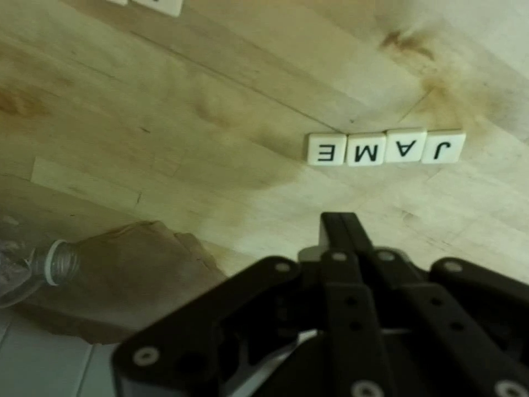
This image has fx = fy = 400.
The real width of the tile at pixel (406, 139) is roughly 1.8 cm.
